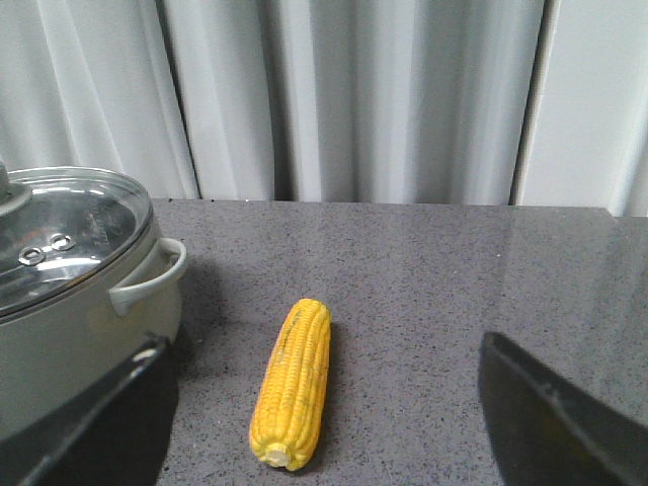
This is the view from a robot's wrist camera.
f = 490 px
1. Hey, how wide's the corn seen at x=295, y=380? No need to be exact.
About 2 inches.
